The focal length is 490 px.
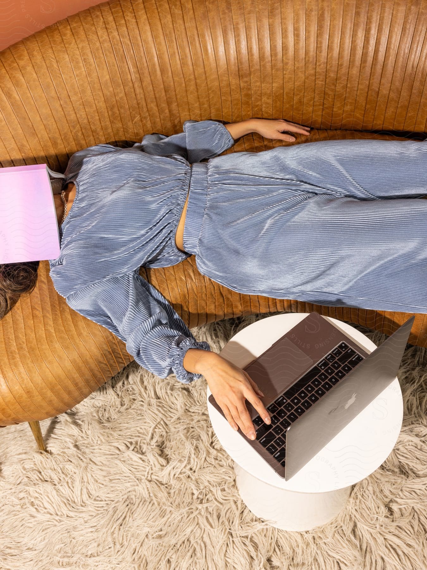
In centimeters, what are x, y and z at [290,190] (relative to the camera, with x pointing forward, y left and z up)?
(134, -21, 26)

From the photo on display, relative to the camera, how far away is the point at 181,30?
4.88 ft

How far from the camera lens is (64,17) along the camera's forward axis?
1.56 m

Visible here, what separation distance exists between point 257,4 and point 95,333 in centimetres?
110

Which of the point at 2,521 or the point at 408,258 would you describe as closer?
the point at 408,258

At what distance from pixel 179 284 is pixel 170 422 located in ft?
1.46

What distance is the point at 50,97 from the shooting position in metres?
1.44

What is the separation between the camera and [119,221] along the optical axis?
1321 millimetres

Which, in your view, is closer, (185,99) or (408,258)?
(408,258)

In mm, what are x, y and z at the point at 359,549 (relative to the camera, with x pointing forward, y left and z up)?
(1295, -389, -703)

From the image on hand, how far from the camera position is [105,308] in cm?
130

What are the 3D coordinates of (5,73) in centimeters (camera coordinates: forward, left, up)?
(140, 60, 61)

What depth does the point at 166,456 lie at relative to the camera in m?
1.49

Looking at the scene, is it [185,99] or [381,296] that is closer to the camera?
[381,296]

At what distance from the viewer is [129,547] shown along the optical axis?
1.34 meters

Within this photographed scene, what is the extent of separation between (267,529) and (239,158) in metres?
1.05

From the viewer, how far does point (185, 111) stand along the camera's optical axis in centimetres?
162

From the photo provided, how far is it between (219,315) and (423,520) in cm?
80

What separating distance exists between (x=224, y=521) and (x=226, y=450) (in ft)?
1.31

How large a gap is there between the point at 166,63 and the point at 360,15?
0.61 meters

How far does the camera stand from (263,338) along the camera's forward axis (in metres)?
1.25
